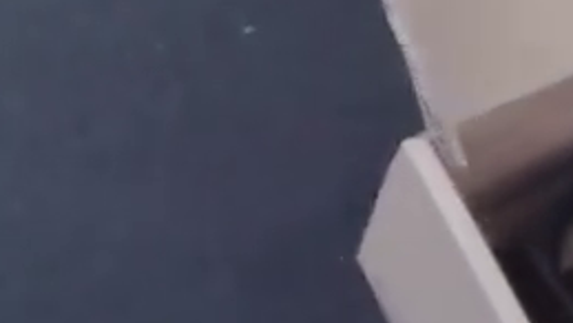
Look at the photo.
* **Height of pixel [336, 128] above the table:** 0 mm
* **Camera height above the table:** 352 mm
